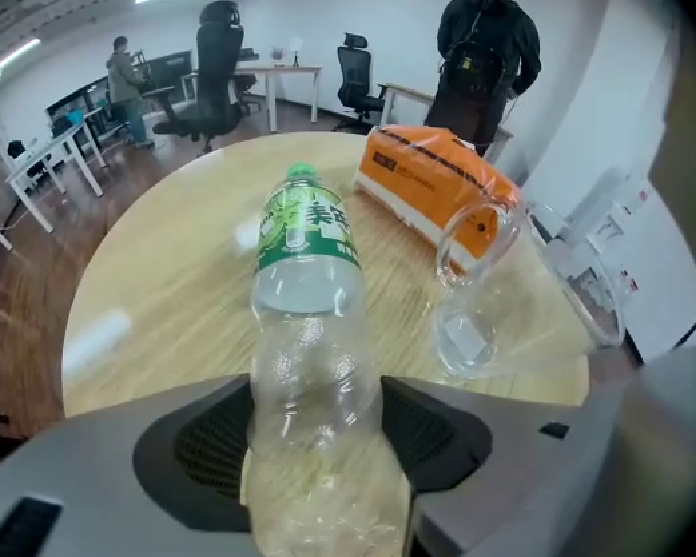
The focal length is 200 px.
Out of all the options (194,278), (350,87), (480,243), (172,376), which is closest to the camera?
(172,376)

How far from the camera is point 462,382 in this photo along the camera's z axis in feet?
0.409

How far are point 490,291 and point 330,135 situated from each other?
0.346 metres

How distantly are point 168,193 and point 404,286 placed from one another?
27.9cm

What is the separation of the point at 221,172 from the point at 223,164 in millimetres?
23

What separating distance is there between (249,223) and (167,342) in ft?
0.392

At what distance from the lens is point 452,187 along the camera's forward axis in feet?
0.483

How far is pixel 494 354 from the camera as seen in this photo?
0.140 metres

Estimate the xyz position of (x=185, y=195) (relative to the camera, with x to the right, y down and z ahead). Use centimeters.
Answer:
(-18.3, -9.5, 17.5)

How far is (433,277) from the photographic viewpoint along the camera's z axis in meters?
0.170

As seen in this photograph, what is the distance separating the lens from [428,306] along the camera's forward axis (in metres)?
0.153

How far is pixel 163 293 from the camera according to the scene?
0.115 meters

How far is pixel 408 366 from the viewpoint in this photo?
12.5cm

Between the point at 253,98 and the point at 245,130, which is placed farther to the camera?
the point at 253,98

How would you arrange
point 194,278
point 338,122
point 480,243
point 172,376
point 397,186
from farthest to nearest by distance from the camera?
1. point 338,122
2. point 397,186
3. point 480,243
4. point 194,278
5. point 172,376

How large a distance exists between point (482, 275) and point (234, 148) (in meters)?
0.358

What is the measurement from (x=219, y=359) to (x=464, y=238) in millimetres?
199

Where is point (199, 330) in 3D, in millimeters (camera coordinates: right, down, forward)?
(-96, 35, 109)

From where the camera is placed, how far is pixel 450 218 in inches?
6.24

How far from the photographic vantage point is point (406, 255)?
179mm

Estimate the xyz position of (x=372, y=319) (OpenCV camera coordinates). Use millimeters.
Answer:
(17, 29, 139)

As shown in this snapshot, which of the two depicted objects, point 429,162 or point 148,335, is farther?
point 429,162

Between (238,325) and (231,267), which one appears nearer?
(238,325)
